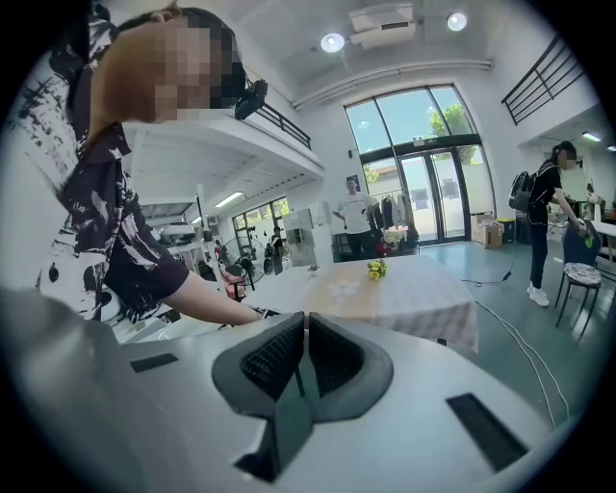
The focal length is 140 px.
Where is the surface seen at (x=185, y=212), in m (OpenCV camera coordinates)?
(-1.520, -0.377, 1.471)

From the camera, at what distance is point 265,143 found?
6.167 ft

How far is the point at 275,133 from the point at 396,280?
2.543 meters

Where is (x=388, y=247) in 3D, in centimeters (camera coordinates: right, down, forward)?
(200.1, 13.2, 333.6)

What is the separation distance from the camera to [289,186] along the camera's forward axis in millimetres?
4428

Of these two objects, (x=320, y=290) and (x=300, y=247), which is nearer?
(x=320, y=290)

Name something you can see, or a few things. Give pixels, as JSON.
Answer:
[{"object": "tall windows", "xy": [423, 165]}]

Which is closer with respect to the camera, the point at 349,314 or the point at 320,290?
the point at 349,314

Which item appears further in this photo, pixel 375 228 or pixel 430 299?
pixel 375 228

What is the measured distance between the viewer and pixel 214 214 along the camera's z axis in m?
4.966

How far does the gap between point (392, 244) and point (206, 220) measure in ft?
12.115

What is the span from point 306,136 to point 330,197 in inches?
77.43

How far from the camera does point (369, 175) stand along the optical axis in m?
3.577

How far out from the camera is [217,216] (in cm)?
525.5

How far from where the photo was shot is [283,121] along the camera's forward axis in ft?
9.380

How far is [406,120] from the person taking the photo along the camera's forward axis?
108.50 inches

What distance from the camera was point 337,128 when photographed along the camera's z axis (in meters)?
3.490

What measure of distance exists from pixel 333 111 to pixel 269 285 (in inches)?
195.09
